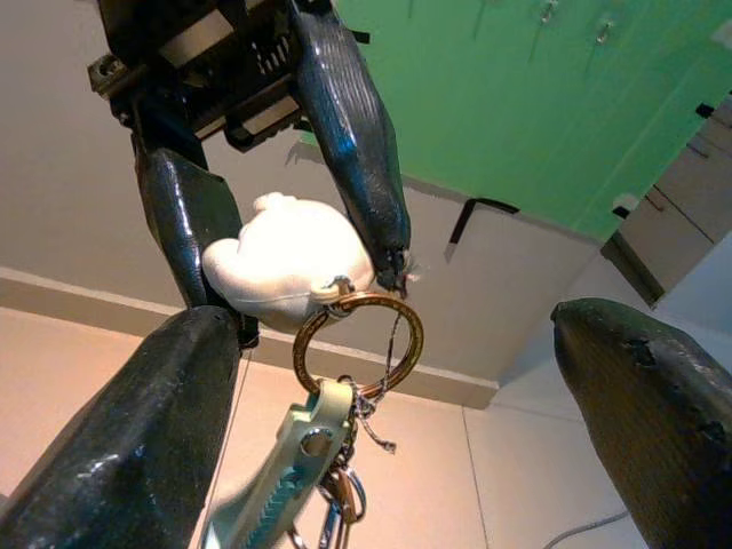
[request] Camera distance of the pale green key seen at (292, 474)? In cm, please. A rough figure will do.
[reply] about 11 centimeters
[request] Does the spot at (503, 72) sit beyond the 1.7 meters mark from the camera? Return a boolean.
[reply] false
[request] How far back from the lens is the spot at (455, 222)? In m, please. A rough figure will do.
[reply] about 0.86 meters
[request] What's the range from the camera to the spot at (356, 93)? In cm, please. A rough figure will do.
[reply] about 12 centimeters
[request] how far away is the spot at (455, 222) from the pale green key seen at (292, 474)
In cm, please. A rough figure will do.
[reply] about 79 centimeters
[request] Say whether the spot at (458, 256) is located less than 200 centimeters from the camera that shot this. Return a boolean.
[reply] true
